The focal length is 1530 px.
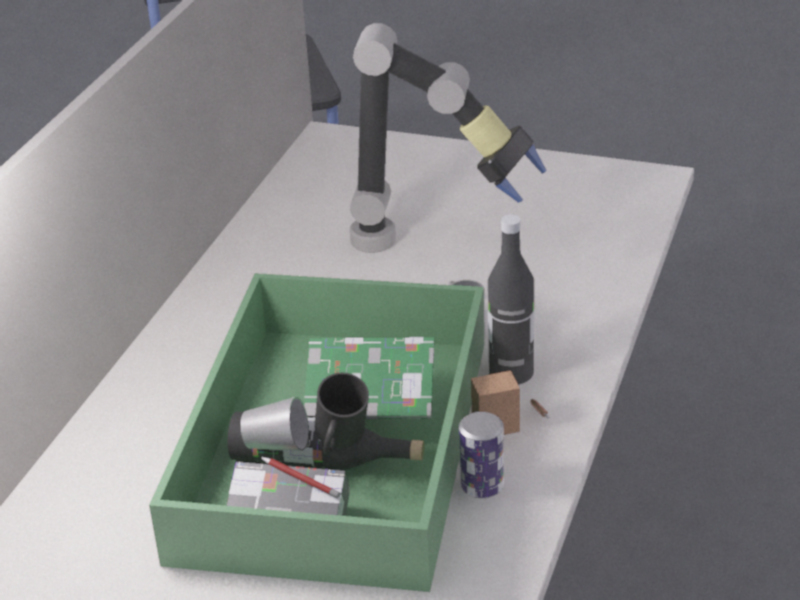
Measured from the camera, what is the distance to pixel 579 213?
9.844 feet

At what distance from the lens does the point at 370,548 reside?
214.2 centimetres

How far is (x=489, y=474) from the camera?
229.8cm

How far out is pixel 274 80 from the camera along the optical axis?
3.141 metres

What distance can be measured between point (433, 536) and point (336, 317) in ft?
1.973

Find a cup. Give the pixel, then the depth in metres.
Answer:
(276, 426), 2.292 metres

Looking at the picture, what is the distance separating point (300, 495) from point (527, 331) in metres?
0.504

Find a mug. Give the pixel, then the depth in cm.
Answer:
[341,410], 237.0 cm

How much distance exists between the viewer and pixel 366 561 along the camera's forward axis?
84.96 inches

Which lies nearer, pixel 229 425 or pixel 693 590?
pixel 229 425

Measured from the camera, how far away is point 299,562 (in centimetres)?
218.3

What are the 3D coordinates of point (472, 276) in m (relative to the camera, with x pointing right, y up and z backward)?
(0.134, 0.043, -2.833)

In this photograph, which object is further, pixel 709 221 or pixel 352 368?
pixel 709 221

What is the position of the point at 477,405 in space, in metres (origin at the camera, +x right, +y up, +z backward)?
(0.122, -0.166, -2.417)

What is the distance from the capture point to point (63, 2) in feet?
18.289

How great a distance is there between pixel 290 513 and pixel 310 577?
0.378 ft

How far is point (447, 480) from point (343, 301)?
0.478m

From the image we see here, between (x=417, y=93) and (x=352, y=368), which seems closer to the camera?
(x=352, y=368)

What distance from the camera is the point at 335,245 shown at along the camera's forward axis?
2.943 meters
